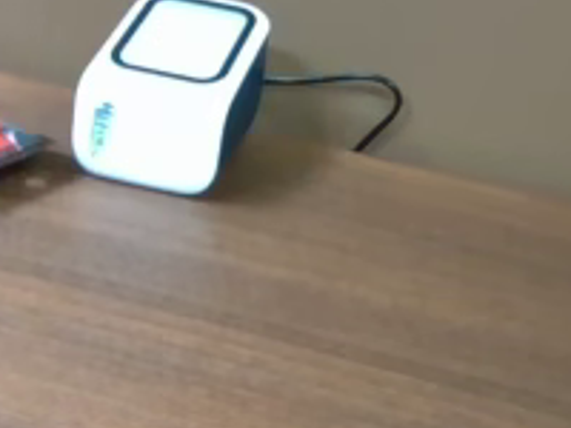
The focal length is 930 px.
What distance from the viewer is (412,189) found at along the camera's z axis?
604mm

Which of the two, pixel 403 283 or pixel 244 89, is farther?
pixel 244 89

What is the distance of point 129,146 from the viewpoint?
0.56 m

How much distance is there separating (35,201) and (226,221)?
0.346 feet

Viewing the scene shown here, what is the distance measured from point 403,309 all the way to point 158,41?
0.759 ft

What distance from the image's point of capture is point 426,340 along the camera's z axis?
0.46 meters

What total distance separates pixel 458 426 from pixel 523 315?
104 mm

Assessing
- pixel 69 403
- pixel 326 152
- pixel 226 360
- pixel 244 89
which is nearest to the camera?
pixel 69 403

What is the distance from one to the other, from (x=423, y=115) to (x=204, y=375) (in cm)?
29.6

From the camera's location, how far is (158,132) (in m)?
0.55

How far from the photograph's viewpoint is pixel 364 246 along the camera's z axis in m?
0.53

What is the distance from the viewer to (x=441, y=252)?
0.53 metres

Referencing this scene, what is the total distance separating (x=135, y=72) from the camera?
558 mm

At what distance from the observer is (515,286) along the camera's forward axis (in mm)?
509

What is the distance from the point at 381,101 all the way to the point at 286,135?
0.08 meters

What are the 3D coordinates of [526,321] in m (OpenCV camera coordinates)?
(0.128, 0.057, 0.480)

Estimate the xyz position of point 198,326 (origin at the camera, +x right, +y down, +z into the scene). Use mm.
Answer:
(-39, 53, 450)

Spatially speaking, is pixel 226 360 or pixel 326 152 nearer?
pixel 226 360

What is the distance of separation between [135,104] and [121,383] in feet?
0.64

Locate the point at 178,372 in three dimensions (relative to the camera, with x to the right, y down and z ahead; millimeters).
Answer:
(-45, 69, 418)

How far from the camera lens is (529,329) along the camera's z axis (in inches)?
18.58

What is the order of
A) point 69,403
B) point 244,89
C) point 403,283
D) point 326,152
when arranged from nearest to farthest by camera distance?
point 69,403
point 403,283
point 244,89
point 326,152
